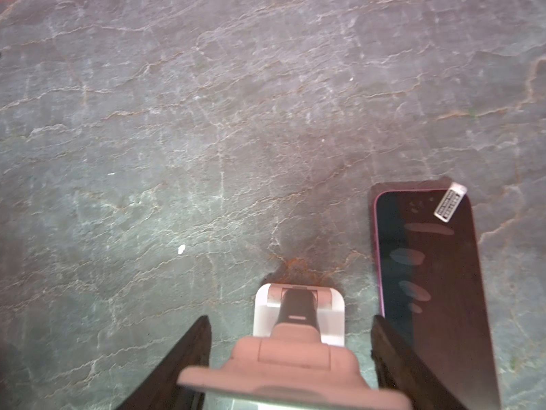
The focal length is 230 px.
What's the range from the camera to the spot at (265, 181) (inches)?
7.9 inches

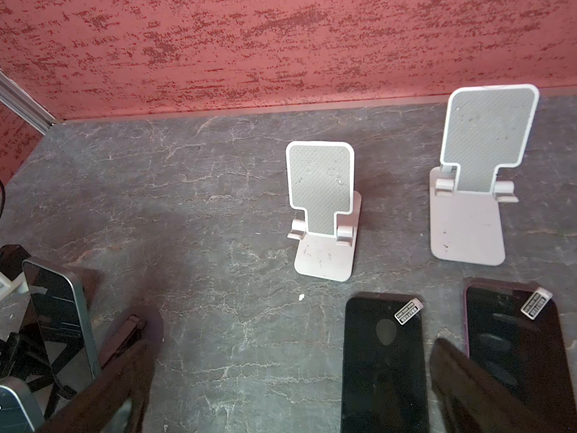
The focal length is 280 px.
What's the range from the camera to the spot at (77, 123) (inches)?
24.5 inches

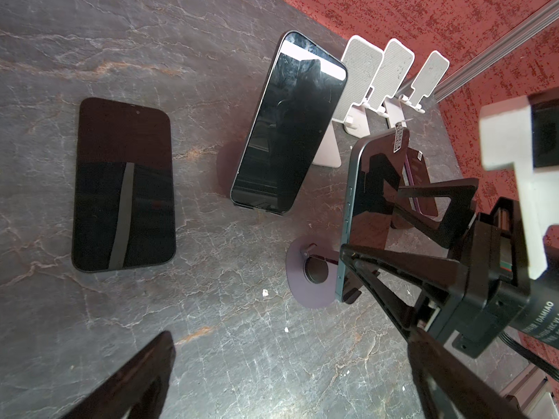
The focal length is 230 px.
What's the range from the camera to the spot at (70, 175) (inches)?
8.1 inches

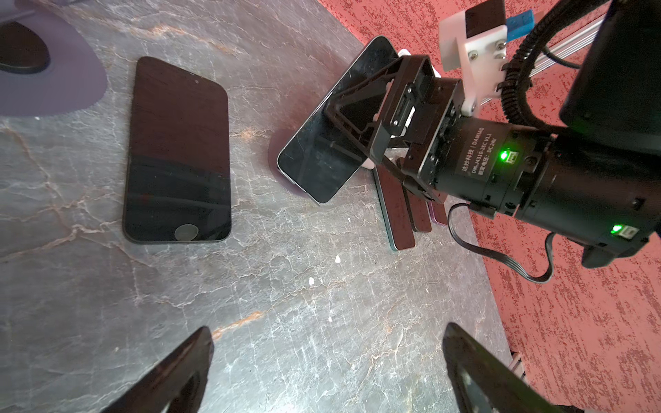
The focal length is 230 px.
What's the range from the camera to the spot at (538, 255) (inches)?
25.2 inches

